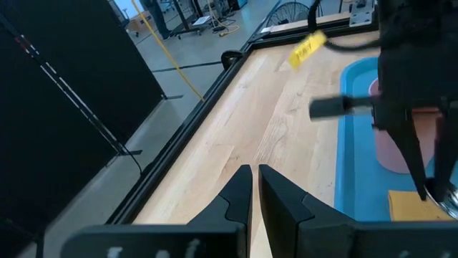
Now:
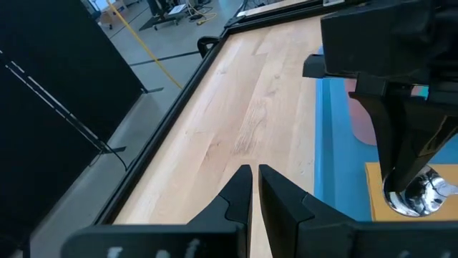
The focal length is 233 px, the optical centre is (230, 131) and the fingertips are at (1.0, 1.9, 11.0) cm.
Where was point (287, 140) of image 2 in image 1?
[307, 160]
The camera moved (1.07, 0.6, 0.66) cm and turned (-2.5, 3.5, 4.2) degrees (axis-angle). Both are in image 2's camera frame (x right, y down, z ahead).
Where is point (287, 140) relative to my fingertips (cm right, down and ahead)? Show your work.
In image 1: (307, 160)
Lens distortion: small
Without the rotation = (307, 160) rotated by (2.5, -3.5, -4.2) degrees = (293, 144)
Parallax in x = 293 − 287 = 6 px, too small to triangulate
Depth by eye ≈ 34.9 cm
Right of the camera = (x − centre x) × depth ÷ focal length = (287 − 230) × 34.9 ÷ 233 = 8.5 cm
Down from the camera = (y − centre y) × depth ÷ focal length = (140 − 131) × 34.9 ÷ 233 = 1.3 cm
Offset = (right, down, depth) − fingertips = (8.5, 1.3, 34.9) − (1.0, 1.9, 11.0) = (7.5, -0.6, 23.9) cm
Would the fingertips close on that exact spot? no
